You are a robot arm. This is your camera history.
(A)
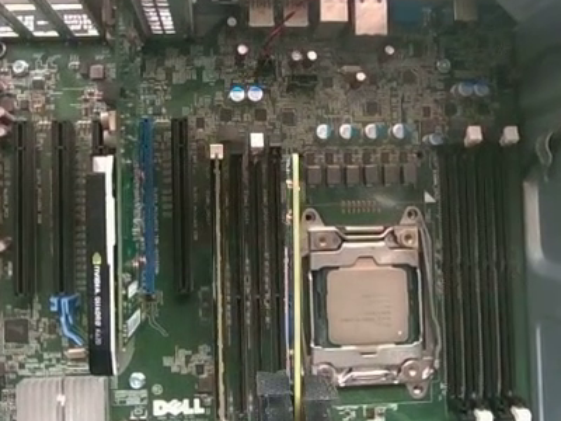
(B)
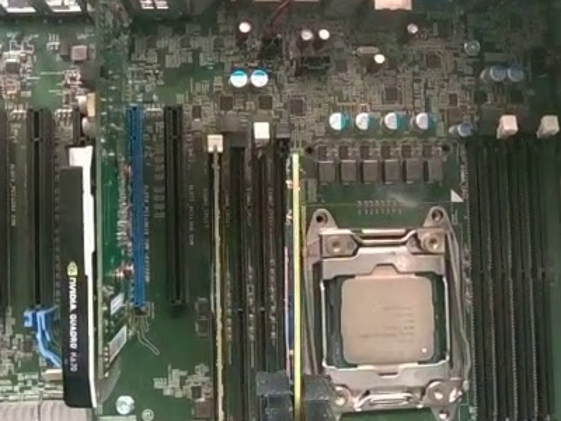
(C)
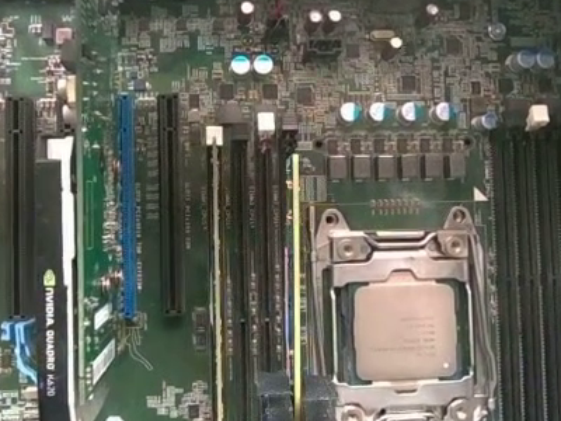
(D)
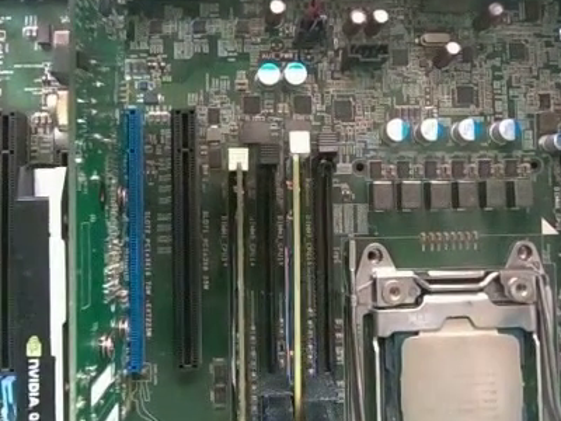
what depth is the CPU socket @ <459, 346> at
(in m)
~0.200 m
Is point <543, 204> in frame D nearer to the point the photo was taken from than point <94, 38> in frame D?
no
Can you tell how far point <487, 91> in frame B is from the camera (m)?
~0.274 m
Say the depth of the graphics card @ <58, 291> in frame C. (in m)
~0.160 m
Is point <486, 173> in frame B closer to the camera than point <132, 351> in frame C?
no
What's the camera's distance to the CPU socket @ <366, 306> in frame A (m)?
~0.296 m
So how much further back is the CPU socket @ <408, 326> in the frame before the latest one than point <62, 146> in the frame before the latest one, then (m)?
~0.072 m
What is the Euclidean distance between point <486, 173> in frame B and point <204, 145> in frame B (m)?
~0.137 m
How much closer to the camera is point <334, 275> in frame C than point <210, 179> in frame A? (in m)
0.060 m
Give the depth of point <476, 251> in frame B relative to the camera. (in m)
~0.271 m
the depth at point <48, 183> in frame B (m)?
~0.246 m
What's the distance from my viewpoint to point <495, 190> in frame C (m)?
~0.248 m
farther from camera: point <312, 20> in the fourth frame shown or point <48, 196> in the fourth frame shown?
point <312, 20> in the fourth frame shown
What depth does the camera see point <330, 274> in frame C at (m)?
~0.237 m
